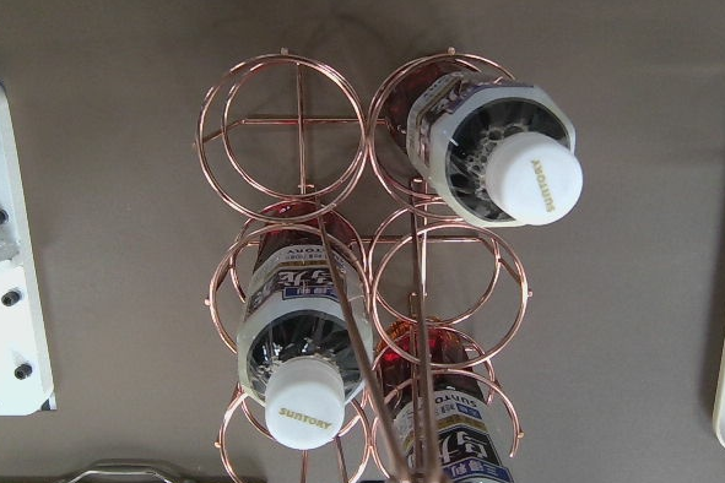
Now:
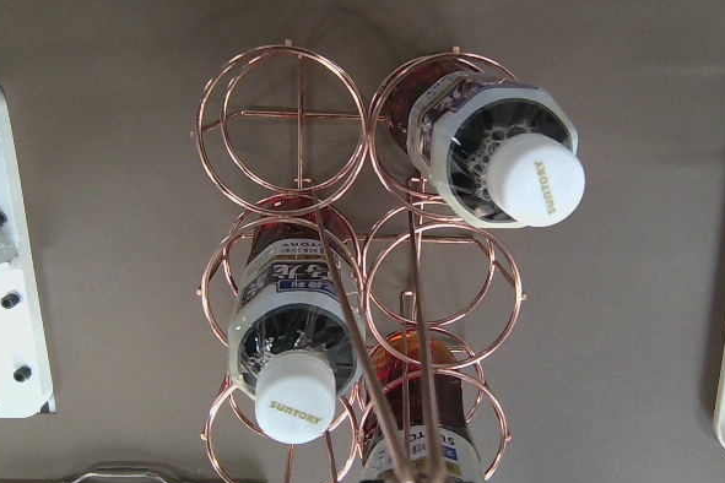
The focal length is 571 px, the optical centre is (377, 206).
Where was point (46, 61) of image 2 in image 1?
[47, 60]
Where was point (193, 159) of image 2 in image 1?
[194, 164]
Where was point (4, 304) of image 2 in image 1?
[4, 302]
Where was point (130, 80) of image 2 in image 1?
[131, 79]
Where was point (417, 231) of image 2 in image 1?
[421, 232]
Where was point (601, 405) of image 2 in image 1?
[600, 403]
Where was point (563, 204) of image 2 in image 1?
[562, 202]
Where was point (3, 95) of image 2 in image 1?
[4, 93]
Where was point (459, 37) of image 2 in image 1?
[458, 38]
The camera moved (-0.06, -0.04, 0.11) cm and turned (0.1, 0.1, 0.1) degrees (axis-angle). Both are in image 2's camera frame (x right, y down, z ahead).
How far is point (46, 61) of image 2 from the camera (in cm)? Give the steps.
Same point in image 1: (47, 60)
Lens distortion: small
Without the rotation = (47, 60) rotated by (-0.1, -0.1, -0.1) degrees = (46, 61)
Parallax in x = 46 - 46 = 0 px, too small to triangulate
Depth ≈ 39.0 cm
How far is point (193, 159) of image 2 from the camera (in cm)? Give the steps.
Same point in image 1: (194, 164)
Lens distortion: small
Without the rotation = (194, 164) rotated by (-0.1, -0.1, -0.1) degrees = (193, 165)
Parallax in y = 165 - 159 = 6 px, too small to triangulate
Depth ≈ 40.7 cm
